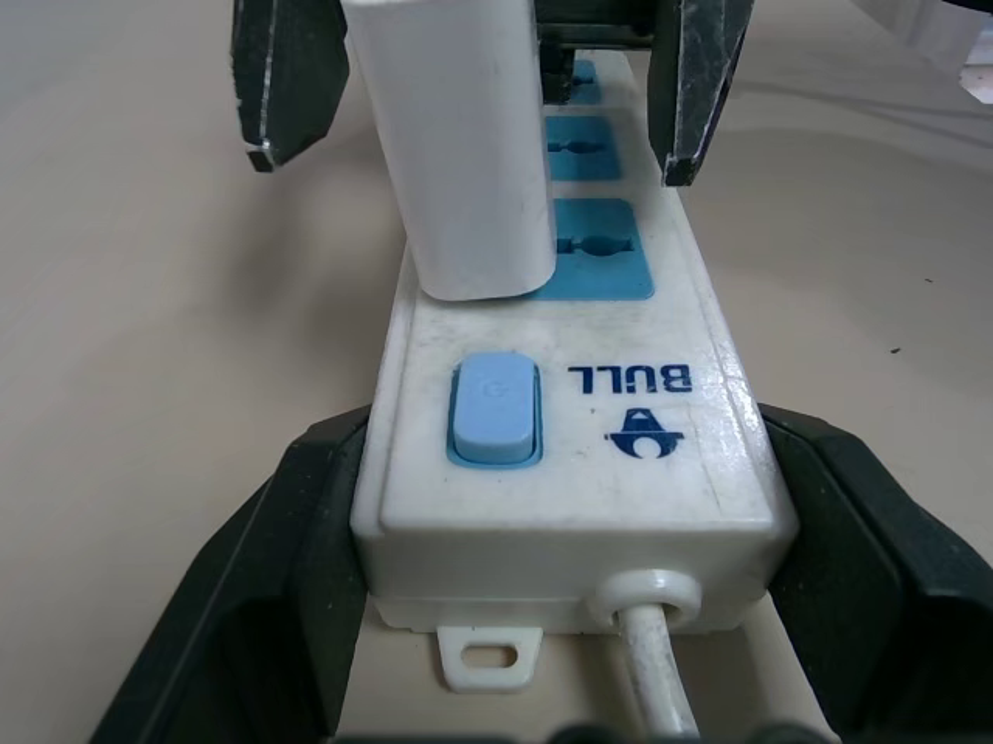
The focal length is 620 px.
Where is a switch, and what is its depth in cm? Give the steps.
Pixel: (494, 406)
Opposite edges: (453, 408), (536, 408)
Size in the image = 536 − 453 = 83 px
Real size ≈ 1.1 cm
Distance = focal length × real size / size in the image = 620 × 1.1 / 83 = 8.2 cm
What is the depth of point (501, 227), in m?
0.093
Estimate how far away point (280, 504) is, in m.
0.071
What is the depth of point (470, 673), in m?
0.094
